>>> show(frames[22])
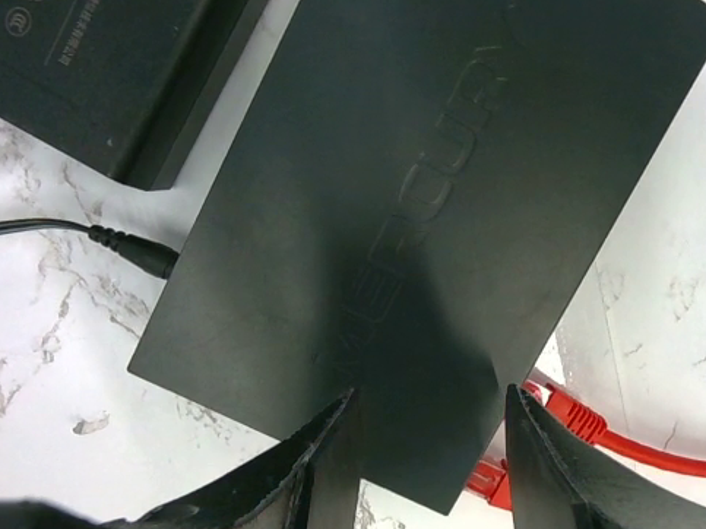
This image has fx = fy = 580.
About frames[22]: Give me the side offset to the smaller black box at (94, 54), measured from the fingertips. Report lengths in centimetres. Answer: 7.5 centimetres left
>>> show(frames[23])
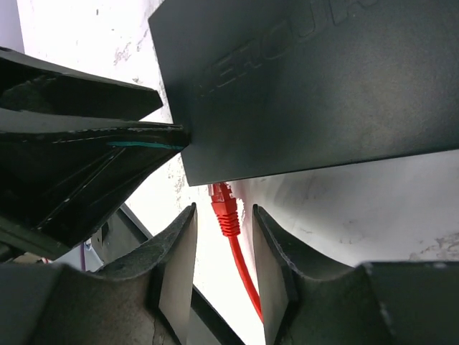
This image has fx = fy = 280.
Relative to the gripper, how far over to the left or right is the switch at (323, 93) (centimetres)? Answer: 3.4 centimetres right
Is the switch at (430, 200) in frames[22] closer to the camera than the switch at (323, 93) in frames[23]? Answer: No
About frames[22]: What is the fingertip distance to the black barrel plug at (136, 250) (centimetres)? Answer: Approximately 9.0 centimetres
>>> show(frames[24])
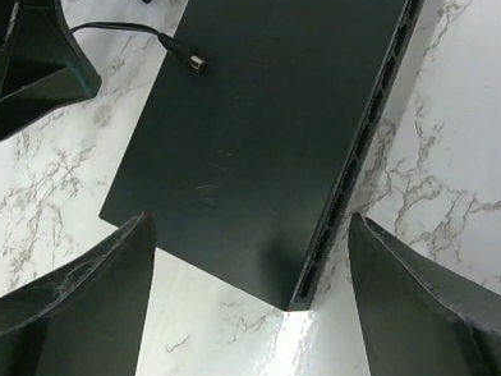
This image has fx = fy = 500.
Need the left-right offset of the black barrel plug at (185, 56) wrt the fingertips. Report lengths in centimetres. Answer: 2.9 centimetres left
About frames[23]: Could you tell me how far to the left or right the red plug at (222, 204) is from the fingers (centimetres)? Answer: 0.1 centimetres left
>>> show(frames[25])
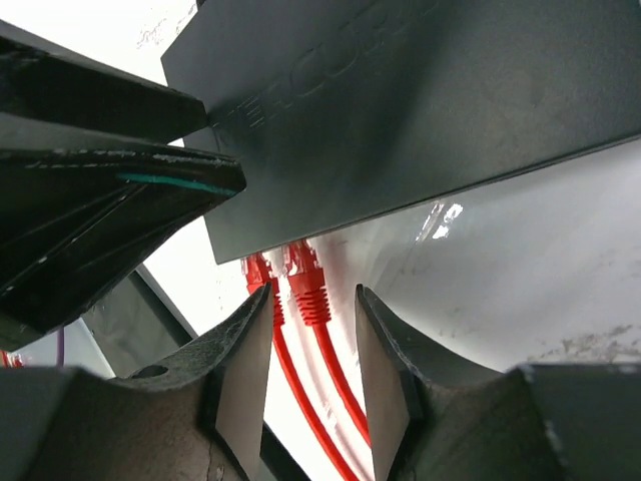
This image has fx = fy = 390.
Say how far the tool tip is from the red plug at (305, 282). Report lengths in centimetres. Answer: Approximately 0.7 centimetres
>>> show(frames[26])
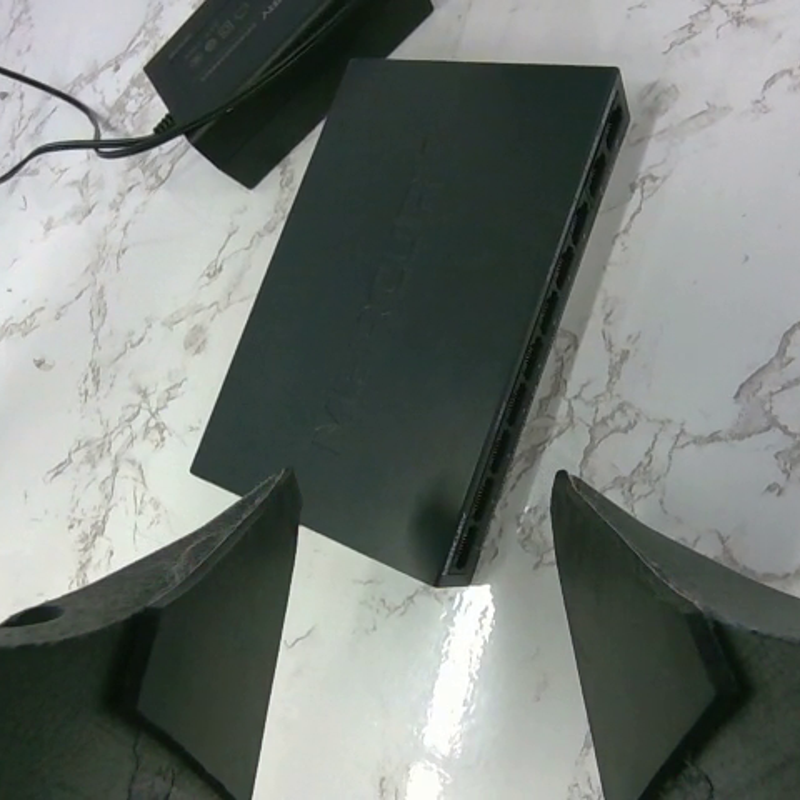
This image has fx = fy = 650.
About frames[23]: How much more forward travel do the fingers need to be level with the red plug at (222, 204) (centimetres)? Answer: Approximately 0.9 centimetres
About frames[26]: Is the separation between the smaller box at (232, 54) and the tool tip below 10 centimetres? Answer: No
